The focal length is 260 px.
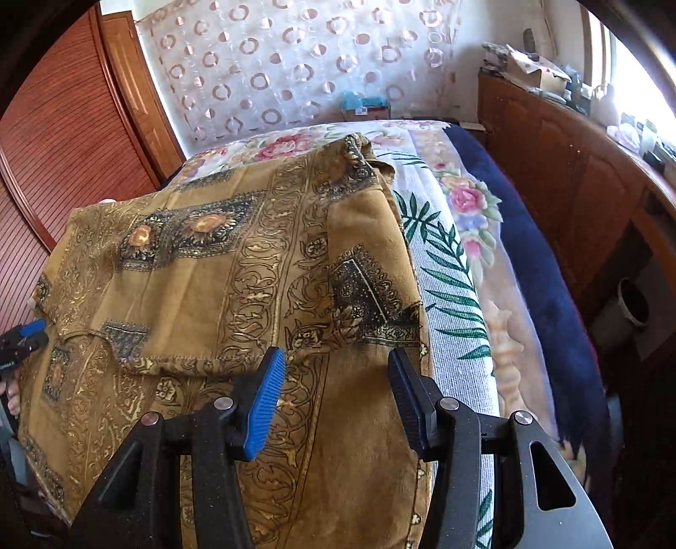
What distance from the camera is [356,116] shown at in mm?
1396

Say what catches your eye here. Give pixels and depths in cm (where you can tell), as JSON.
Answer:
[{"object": "floral bedspread", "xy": [448, 262], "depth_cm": 16.1}, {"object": "dark blue blanket", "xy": [532, 262], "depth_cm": 44.9}, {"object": "wooden cabinet", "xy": [571, 178]}]

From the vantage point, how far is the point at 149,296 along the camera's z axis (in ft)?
0.57

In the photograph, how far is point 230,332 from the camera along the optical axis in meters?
0.15

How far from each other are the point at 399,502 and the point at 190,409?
4.72 inches

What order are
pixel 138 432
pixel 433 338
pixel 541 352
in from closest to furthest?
pixel 138 432, pixel 433 338, pixel 541 352

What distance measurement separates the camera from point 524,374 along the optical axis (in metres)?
0.32

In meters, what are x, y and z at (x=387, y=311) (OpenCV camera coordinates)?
(0.024, 0.011, 0.131)

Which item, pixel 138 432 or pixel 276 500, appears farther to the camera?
pixel 276 500

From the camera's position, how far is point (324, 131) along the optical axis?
1051 mm

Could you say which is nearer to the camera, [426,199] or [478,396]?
[478,396]

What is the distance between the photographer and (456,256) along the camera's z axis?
163 mm

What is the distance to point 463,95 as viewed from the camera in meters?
1.31

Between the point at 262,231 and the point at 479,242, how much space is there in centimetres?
48.9

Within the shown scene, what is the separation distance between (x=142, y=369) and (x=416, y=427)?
0.554 ft

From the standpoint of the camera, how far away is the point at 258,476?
10.2cm

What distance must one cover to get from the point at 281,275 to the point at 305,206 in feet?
0.22

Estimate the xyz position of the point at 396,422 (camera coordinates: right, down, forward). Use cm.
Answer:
(2.7, 6.2, 11.0)
